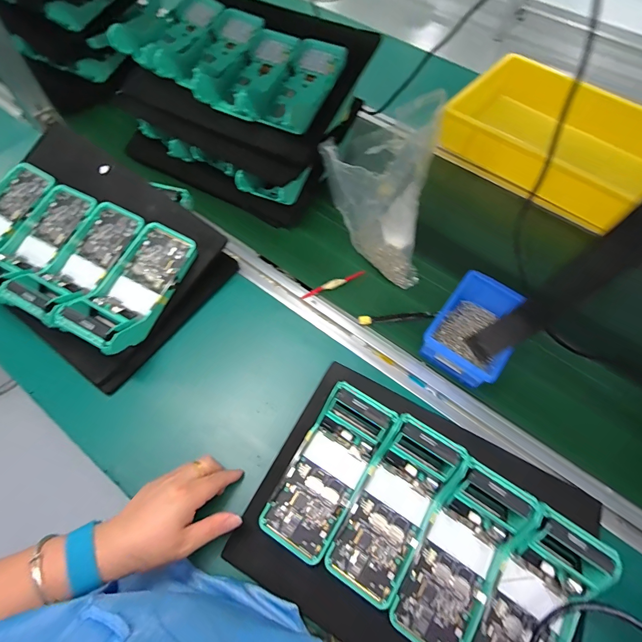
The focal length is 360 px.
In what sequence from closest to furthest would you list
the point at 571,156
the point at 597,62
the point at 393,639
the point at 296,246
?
the point at 393,639 → the point at 571,156 → the point at 296,246 → the point at 597,62

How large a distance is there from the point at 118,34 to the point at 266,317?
480 millimetres

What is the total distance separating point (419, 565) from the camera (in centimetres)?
36.7

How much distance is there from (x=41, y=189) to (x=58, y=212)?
5.5cm

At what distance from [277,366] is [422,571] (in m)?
0.328

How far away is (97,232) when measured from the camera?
0.489 m

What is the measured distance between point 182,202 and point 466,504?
522mm

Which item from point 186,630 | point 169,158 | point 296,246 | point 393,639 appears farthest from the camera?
point 296,246

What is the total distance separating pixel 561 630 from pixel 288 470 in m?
0.300

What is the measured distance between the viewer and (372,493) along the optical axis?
1.289 ft

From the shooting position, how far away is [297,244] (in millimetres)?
698

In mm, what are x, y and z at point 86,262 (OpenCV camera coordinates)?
(-311, -78, 481)

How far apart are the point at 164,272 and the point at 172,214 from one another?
95mm

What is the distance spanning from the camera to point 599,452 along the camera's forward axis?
66.6cm

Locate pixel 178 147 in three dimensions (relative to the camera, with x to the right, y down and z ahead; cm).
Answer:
(-23.0, -28.0, 58.4)

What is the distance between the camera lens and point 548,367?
2.588 ft

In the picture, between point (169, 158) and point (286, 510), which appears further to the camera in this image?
point (169, 158)

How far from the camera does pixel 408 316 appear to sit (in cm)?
52.5

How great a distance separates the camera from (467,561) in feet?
1.226

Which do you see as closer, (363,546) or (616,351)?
(363,546)

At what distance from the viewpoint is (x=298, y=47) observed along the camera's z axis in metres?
0.543

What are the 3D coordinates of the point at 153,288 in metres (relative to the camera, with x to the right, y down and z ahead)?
(-0.216, -0.042, 0.467)
